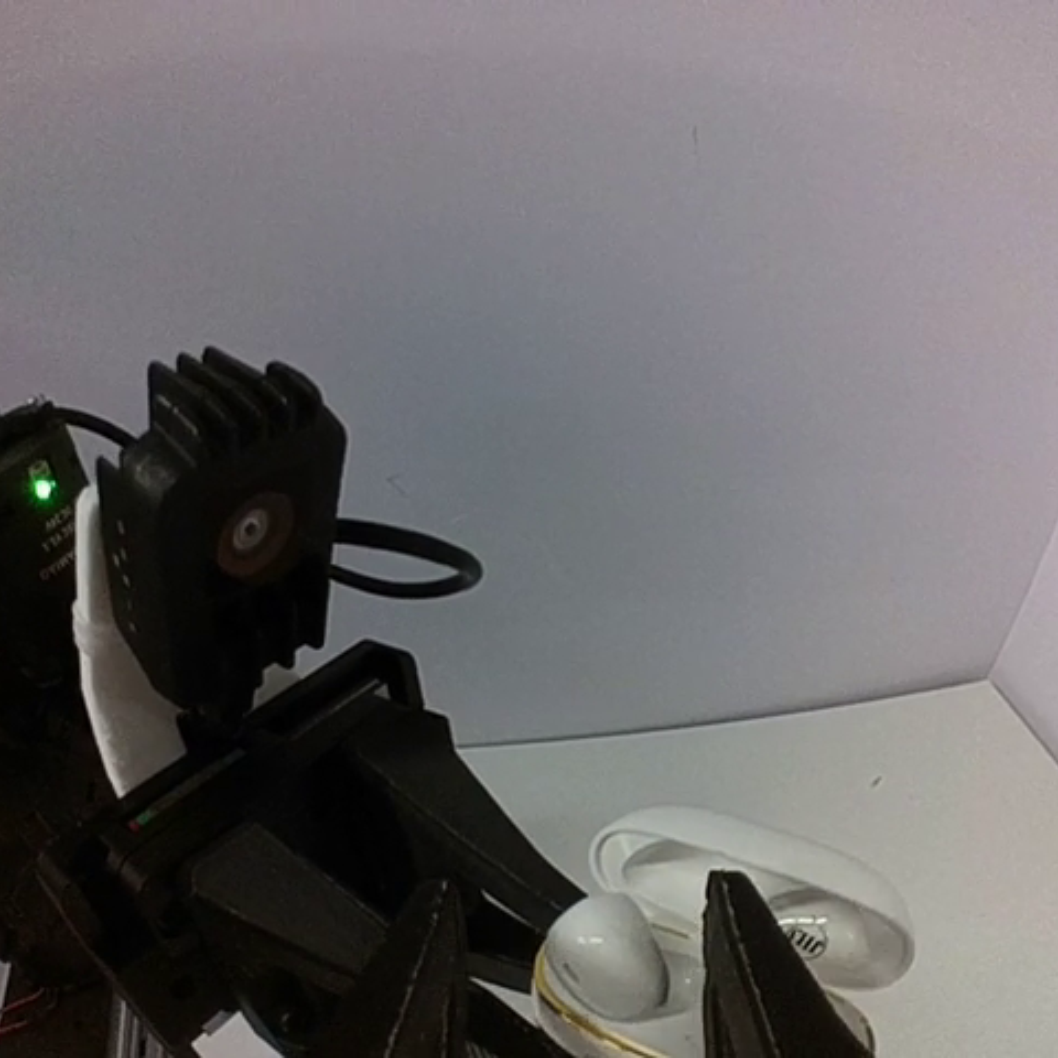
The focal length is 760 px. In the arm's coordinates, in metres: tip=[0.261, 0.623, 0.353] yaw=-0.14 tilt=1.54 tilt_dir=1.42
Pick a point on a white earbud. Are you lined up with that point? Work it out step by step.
White earbud: pixel (602, 953)
Where the gripper would land if lowered vertically: (574, 967)
Gap right in the image ≈ 0.005 m
Gap up in the image ≈ 0.002 m
Image right, in the arm's axes = (cos(yaw), sin(yaw)) = (cos(-0.14), sin(-0.14)) = (0.990, -0.140)
Image up, in the arm's axes = (-sin(yaw), cos(yaw)) = (0.140, 0.990)
Move = gap right · image right + gap up · image up = 0.005 · (0.990, -0.140) + 0.002 · (0.140, 0.990) = (0.005, 0.001) m
Target = tip + move = (0.261, 0.623) + (0.005, 0.001) = (0.266, 0.624) m
Distance to move = √(0.005² + 0.001²) = 0.005 m
Lined up (within 0.02 m)? 0.005 < 0.02, so yes
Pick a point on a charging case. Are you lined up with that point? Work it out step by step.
Charging case: pixel (657, 854)
Where the gripper would land if lowered vertically: (574, 967)
Gap right in the image ≈ 0.013 m
Gap up in the image ≈ 0.017 m
Image right, in the arm's axes = (cos(yaw), sin(yaw)) = (cos(-0.14), sin(-0.14)) = (0.990, -0.140)
Image up, in the arm's axes = (-sin(yaw), cos(yaw)) = (0.140, 0.990)
Move = gap right · image right + gap up · image up = 0.013 · (0.990, -0.140) + 0.017 · (0.140, 0.990) = (0.015, 0.015) m
Target = tip + move = (0.261, 0.623) + (0.015, 0.015) = (0.276, 0.638) m
Distance to move = √(0.015² + 0.015²) = 0.021 m
Lined up (within 0.02 m)? 0.021 ≥ 0.02, so no
